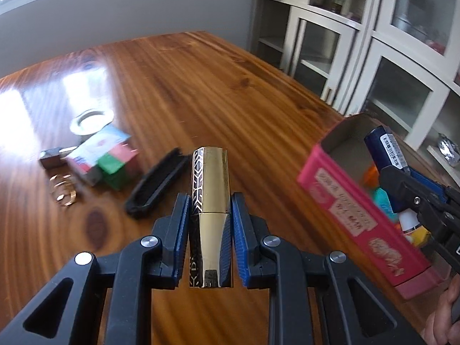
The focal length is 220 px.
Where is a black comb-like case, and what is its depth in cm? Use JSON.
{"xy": [155, 185], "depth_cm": 22.5}
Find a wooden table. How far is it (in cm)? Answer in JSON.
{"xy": [175, 75], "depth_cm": 45.2}
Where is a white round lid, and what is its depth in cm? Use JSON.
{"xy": [91, 121], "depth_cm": 29.0}
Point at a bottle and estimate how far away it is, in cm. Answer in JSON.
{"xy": [384, 150], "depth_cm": 12.5}
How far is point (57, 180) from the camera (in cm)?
22.9
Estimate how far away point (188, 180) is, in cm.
25.0
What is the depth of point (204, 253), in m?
0.094
